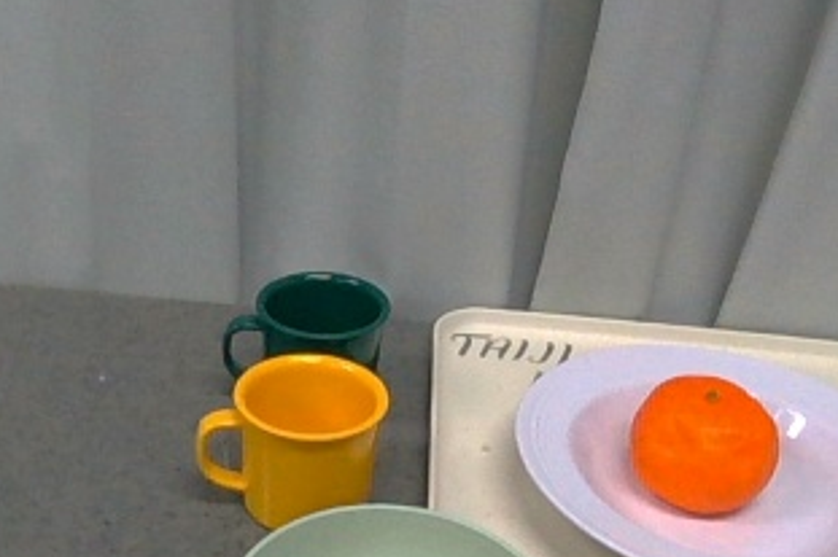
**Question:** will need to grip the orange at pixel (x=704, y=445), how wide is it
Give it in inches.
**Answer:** 2.8 in.

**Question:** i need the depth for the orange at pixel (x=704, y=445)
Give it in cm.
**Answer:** 54.4 cm.

